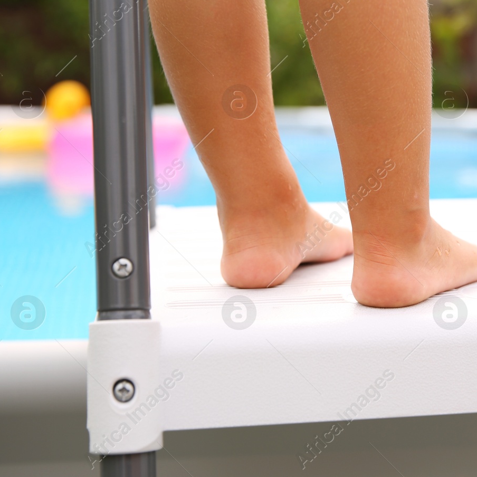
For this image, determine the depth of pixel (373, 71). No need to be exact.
Approx. 79 centimeters.
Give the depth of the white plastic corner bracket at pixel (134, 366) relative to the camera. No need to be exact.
Approx. 75 centimeters.
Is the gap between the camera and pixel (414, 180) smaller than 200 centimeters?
Yes.
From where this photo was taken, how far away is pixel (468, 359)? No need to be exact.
Approx. 80 centimeters.
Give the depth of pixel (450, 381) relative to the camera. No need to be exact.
Approx. 80 centimeters.
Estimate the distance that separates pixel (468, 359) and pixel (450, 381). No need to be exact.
Approx. 2 centimeters.
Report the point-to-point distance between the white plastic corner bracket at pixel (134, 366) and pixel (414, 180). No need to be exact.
Approx. 26 centimeters.
